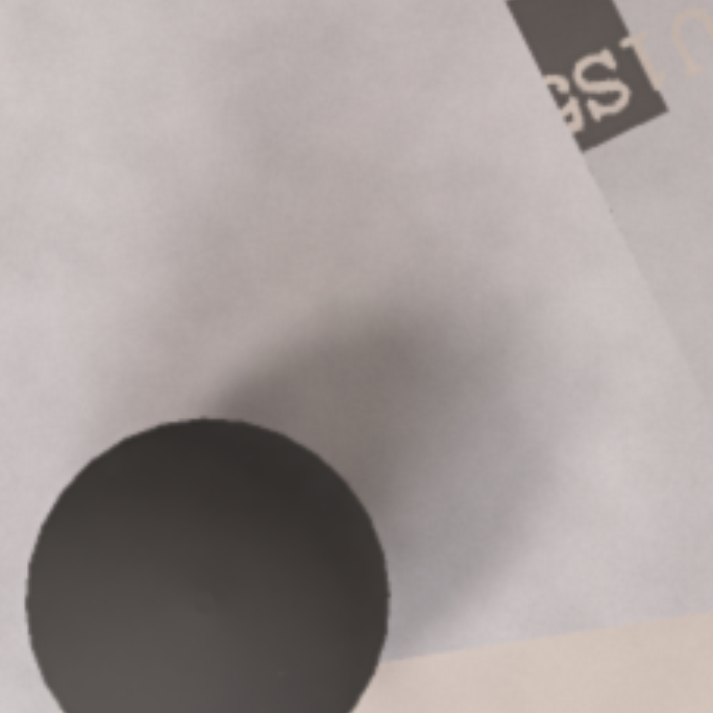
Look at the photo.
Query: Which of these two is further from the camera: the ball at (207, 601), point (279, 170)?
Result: point (279, 170)
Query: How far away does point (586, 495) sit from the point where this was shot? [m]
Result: 0.298 m
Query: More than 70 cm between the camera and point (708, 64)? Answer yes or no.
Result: no
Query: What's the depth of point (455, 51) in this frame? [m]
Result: 0.310 m
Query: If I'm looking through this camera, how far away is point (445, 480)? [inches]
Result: 11.6 in
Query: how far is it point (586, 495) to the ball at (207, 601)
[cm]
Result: 10.5 cm
